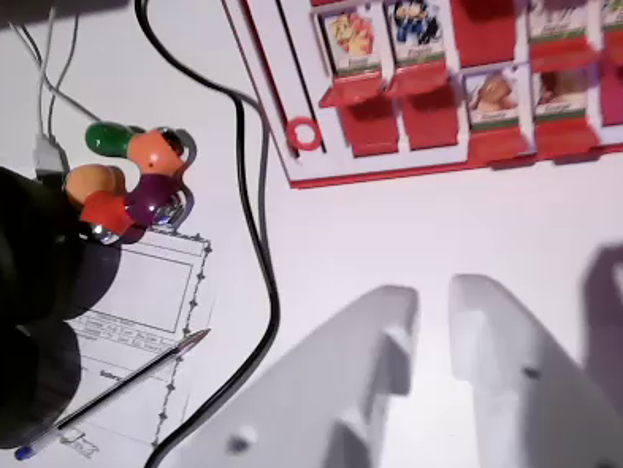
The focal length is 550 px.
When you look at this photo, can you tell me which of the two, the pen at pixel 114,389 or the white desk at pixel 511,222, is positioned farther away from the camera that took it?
The pen.

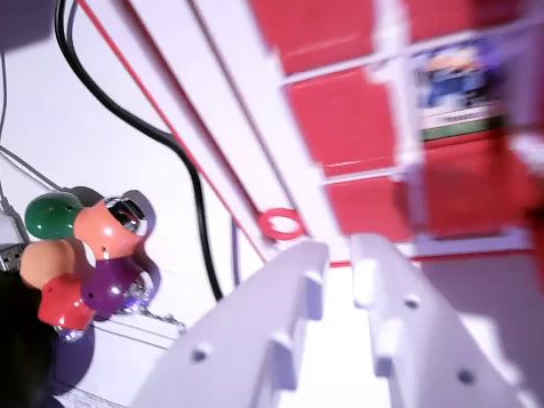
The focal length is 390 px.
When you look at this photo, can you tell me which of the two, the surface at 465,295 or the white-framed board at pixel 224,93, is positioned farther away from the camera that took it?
The surface at 465,295.

